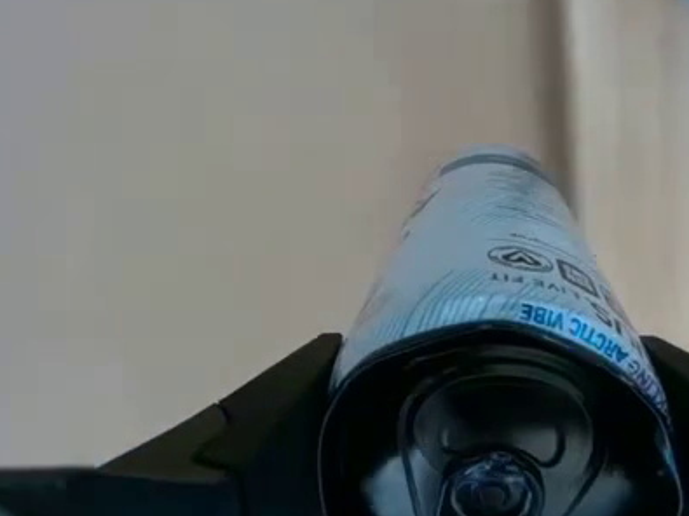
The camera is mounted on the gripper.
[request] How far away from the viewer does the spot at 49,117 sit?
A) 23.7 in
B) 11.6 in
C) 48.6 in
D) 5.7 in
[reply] B
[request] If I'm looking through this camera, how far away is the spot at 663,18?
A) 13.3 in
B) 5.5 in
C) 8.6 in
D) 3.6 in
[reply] C
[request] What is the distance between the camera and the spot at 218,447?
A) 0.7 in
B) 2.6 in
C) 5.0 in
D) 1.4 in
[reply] B
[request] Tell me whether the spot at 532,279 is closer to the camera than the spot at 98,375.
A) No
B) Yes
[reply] B
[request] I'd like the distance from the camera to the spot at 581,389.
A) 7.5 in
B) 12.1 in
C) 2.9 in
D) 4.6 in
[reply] C
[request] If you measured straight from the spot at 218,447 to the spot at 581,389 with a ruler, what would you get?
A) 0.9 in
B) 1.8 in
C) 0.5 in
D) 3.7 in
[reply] B
